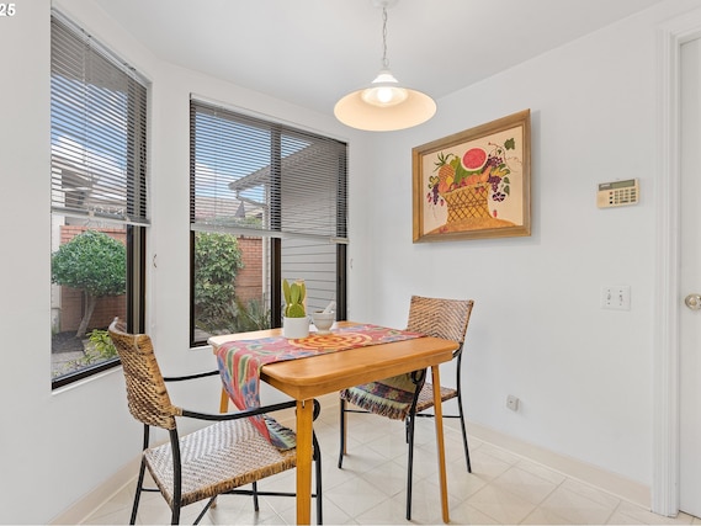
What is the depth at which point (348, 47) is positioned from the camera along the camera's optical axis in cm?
213

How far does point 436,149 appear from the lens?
2.76 meters

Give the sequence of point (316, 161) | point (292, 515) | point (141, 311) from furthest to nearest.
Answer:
1. point (316, 161)
2. point (141, 311)
3. point (292, 515)

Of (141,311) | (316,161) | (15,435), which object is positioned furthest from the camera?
(316,161)

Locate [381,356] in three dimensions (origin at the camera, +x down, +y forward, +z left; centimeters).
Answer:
(39, 152, -13)

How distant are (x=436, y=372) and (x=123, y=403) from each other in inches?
66.9

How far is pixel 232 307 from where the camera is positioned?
272 cm

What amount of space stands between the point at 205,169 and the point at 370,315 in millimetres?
1839

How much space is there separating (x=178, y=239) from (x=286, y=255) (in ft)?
2.79

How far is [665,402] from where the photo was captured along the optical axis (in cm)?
172

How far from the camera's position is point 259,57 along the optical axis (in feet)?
7.42

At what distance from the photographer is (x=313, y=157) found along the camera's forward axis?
3.15 m

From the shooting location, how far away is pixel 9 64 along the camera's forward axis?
1.38 meters

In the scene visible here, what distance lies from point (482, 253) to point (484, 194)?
1.31 feet

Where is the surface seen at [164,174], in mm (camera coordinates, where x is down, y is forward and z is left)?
(-563, 2341, 1178)

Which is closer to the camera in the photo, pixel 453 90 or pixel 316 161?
pixel 453 90

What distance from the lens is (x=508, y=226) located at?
7.60ft

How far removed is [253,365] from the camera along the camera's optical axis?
4.63 ft

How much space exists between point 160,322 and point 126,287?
11.7 inches

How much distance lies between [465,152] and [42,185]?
237cm

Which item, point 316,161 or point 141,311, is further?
point 316,161

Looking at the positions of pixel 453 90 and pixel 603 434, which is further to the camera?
pixel 453 90

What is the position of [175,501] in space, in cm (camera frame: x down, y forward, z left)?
(71, 110, 52)
